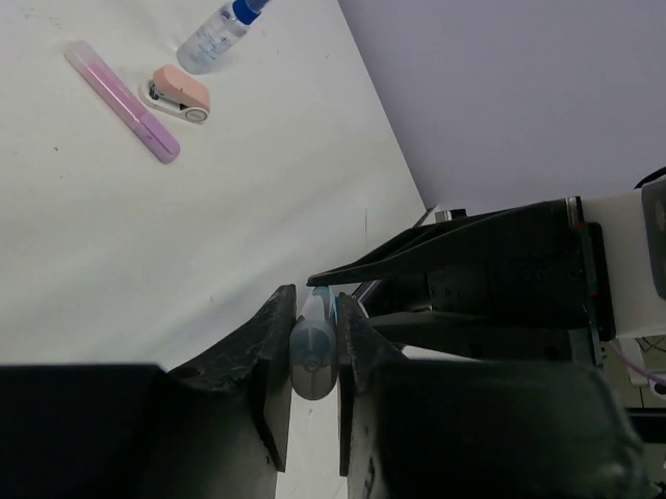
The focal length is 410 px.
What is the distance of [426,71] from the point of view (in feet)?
2.514

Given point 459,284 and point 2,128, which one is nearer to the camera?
point 459,284

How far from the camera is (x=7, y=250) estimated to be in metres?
0.277

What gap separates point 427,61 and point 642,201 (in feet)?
2.270

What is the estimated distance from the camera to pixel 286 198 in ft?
1.687

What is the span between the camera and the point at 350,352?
0.088 meters

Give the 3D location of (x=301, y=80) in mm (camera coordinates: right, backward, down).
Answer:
(-47, -600, -254)

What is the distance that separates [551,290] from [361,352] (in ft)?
0.404

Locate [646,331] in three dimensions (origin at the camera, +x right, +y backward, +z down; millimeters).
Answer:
(125, -161, 31)

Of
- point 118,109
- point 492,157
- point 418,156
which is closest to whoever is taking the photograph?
point 118,109

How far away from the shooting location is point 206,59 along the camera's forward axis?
42.3 cm

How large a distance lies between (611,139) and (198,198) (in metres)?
0.668

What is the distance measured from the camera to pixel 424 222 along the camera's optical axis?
2.609ft

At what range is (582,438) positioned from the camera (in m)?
0.030

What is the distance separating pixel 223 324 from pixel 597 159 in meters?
0.676

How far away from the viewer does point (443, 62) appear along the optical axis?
2.446 ft

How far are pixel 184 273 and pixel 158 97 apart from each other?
17.2 cm

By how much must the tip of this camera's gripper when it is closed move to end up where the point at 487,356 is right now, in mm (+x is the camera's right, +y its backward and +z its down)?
(75, -32, 29)

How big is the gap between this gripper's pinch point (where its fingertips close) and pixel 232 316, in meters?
0.280

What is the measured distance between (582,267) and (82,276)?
1.070ft

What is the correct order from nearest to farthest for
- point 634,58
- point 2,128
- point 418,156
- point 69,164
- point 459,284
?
point 459,284, point 2,128, point 69,164, point 634,58, point 418,156

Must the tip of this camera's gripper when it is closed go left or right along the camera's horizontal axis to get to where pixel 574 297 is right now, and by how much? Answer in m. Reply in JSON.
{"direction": "right", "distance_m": 0.105}

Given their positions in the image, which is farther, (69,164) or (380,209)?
(380,209)

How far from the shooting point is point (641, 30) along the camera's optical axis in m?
0.599

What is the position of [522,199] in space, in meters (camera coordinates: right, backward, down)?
(0.365, -0.782, -0.104)

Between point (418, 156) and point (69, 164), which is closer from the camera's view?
point (69, 164)

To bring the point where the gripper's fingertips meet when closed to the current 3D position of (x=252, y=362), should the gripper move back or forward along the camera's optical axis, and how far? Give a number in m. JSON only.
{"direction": "back", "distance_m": 0.068}
